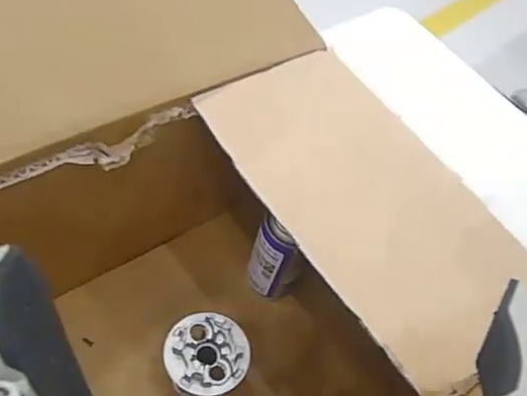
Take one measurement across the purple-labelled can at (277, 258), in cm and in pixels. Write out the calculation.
Actual size ≈ 4.4 cm
Edges: (252, 248), (304, 269)
Size in the image = √((304 − 252)² + (269 − 248)²) = 56 px
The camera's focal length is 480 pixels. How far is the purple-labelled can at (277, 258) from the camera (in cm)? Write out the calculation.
Depth = focal length × actual size / size in the image = 480 × 4.4 / 56 = 37.7 cm
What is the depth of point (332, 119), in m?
0.324
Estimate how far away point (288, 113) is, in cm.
31.9
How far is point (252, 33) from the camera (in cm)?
33.3
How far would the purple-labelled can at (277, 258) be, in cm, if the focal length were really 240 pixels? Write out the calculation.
Depth = focal length × actual size / size in the image = 240 × 4.4 / 56 = 18.9 cm
